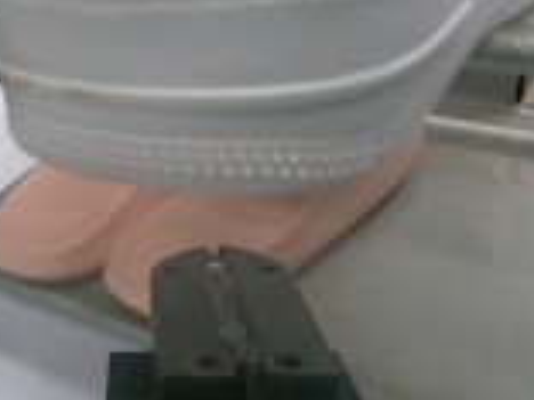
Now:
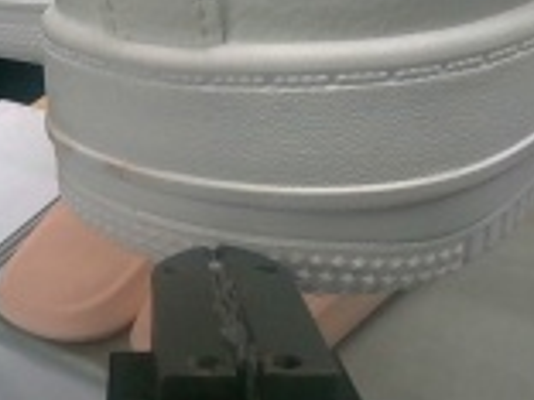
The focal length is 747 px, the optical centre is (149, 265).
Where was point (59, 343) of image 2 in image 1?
[41, 283]
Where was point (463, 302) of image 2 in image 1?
[399, 243]
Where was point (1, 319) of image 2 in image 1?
out of view
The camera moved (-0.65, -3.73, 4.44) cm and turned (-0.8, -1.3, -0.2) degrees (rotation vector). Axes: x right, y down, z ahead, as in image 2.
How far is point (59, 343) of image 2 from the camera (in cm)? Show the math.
In image 1: (41, 283)
Lens distortion: small
Corrected for the turn = (41, 283) rotated by (0.8, 1.3, 0.2) degrees = (58, 272)
Disparity in y = 272 - 343 = -71 px
Pixels from centre = 272 - 265 = 7 px
Depth = (focal length × move down - pixels from centre × move ahead) / disparity = (747 × (-3.73) - 7 × 4.44) / (-71) = (-2786.31 - 31.08) / (-71) = -2817.39 / (-71) = 39.7 cm
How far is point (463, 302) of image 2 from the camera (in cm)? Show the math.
In image 1: (399, 243)
Lens distortion: small
Corrected for the turn = (399, 243) rotated by (0.8, 1.3, 0.2) degrees = (418, 233)
Disparity in y = 233 - 302 = -69 px
Pixels from centre = 233 - 265 = -32 px
Depth = (focal length × move down - pixels from centre × move ahead) / disparity = (747 × (-3.73) - (-32) × 4.44) / (-69) = (-2786.31 - (-142.08)) / (-69) = -2644.23 / (-69) = 38.3 cm
